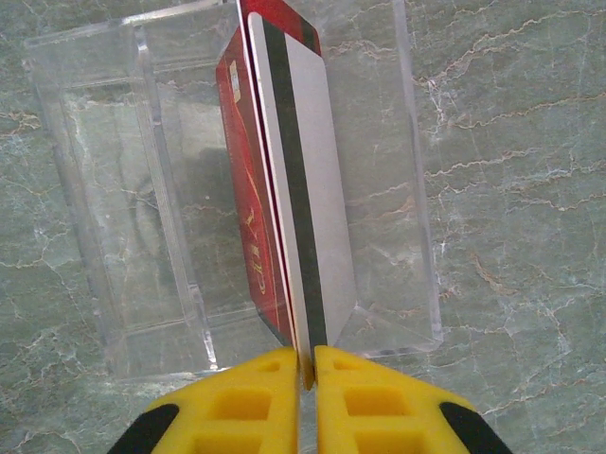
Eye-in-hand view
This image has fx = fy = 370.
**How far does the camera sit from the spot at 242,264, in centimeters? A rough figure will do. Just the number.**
16

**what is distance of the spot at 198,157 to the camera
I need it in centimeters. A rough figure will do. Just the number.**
15

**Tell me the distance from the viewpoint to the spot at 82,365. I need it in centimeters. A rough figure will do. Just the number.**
16

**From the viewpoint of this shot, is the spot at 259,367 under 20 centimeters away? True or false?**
true

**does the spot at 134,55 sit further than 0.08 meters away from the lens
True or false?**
true

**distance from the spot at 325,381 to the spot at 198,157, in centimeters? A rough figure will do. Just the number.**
11

